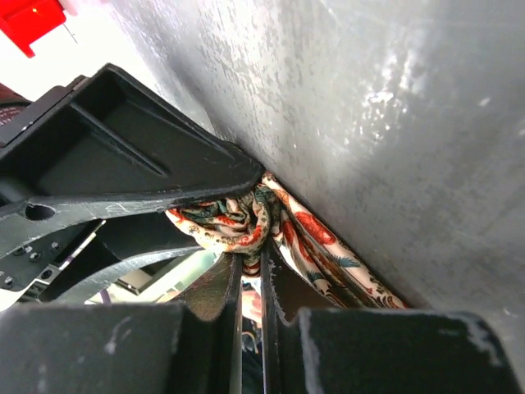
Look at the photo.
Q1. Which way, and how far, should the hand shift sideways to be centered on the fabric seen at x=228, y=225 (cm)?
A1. Left by 1.0 centimeters.

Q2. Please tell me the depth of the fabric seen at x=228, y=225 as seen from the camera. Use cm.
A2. 13.0 centimeters.

